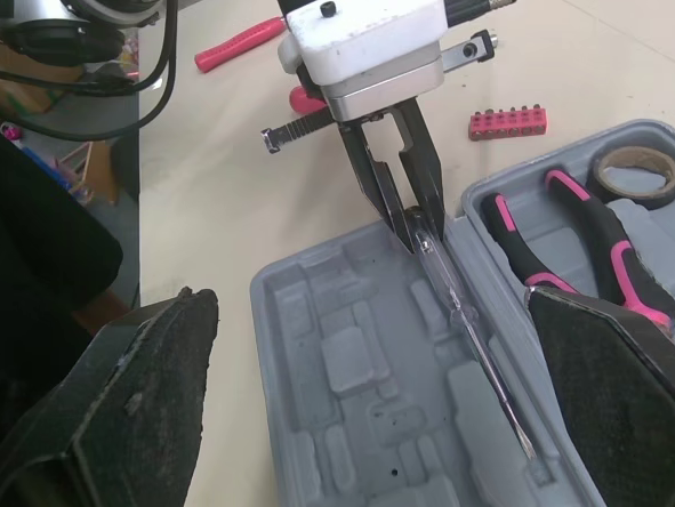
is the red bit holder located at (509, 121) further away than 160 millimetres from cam Yep
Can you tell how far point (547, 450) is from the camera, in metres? 0.164 metres
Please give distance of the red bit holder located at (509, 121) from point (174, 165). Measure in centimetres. 28.9 centimetres
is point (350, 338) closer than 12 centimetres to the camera Nope
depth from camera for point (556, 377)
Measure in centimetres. 8.8 centimetres
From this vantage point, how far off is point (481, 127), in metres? 0.294 metres
